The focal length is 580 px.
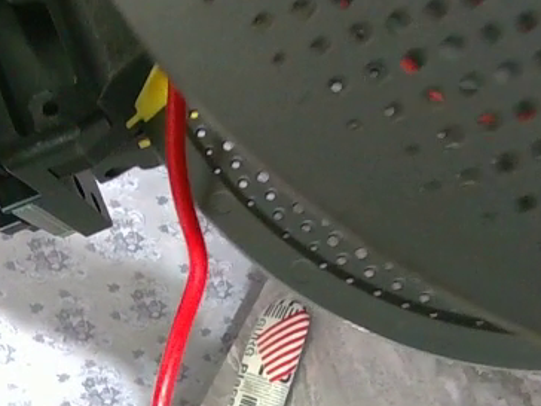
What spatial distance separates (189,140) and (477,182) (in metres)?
0.077

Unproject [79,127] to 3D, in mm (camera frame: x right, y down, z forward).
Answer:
(-34, -13, 104)

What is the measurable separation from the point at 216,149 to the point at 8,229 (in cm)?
5.8

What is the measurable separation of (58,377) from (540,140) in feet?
2.249

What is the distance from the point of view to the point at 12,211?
124mm

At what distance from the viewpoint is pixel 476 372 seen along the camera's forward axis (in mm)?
381

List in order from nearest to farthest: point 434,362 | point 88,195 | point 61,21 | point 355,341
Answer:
point 61,21, point 88,195, point 434,362, point 355,341

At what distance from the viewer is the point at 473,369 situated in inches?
15.15

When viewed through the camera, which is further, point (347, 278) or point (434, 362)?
point (434, 362)

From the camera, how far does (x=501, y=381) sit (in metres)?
0.362

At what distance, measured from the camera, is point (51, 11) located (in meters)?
0.109

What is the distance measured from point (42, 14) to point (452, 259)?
0.301 feet

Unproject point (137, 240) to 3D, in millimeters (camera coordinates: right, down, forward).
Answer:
(-157, 44, 683)

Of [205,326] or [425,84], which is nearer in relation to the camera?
[425,84]

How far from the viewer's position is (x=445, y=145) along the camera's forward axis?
0.058 m

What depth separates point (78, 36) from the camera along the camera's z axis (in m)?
0.106

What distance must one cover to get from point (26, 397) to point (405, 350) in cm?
43.9

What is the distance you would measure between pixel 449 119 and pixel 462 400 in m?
0.366

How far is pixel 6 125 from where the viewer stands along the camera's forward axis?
0.338 ft

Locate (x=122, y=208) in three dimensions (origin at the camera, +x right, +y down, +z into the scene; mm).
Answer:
(-171, 7, 673)

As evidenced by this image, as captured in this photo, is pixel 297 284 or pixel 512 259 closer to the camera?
pixel 512 259

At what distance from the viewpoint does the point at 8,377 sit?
24.82 inches

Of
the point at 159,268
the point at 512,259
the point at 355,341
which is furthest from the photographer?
the point at 159,268
